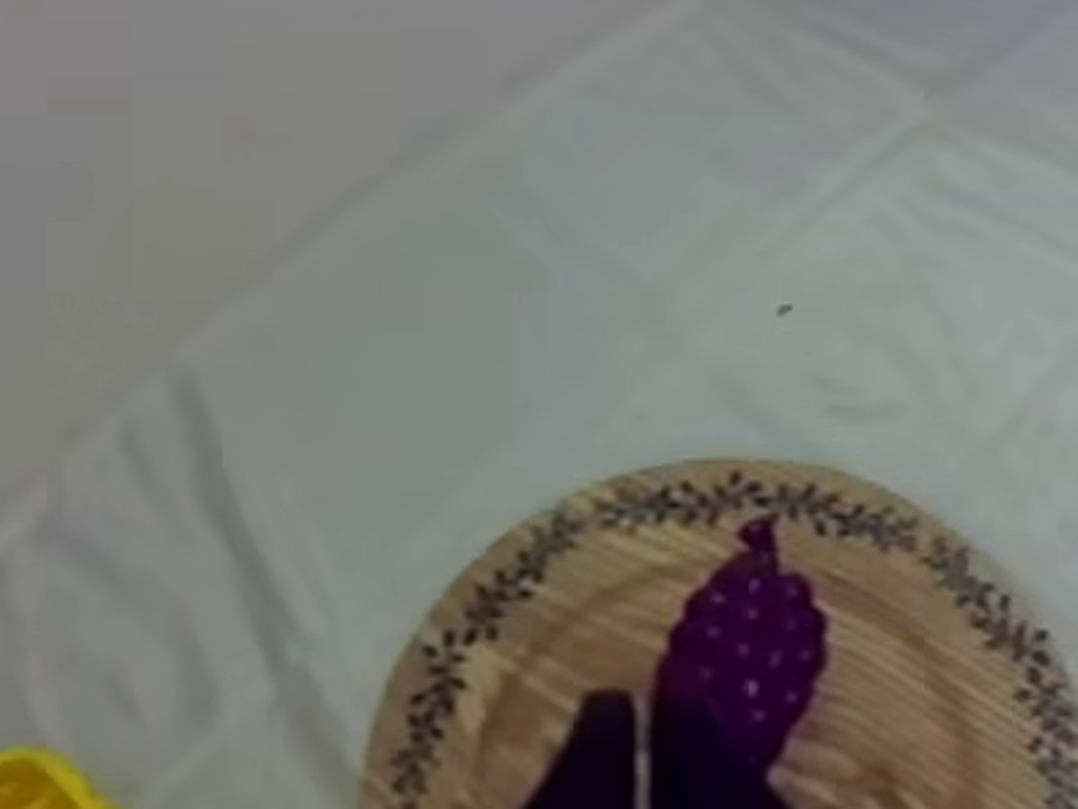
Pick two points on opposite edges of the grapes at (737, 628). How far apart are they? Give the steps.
True size ≈ 6.9 cm
Edge pixels: (688, 597), (818, 679)
Size in pixels = √((818 − 688)² + (679 − 597)²) = 154 px
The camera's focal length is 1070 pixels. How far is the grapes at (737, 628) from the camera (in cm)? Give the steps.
Distance = focal length × true size ÷ size in pixels = 1070 × 6.9 ÷ 154 = 47.9 cm
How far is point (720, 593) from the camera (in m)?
0.472
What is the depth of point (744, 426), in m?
0.559
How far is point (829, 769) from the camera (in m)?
0.457
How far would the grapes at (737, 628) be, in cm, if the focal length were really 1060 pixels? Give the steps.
Distance = focal length × true size ÷ size in pixels = 1060 × 6.9 ÷ 154 = 47.5 cm
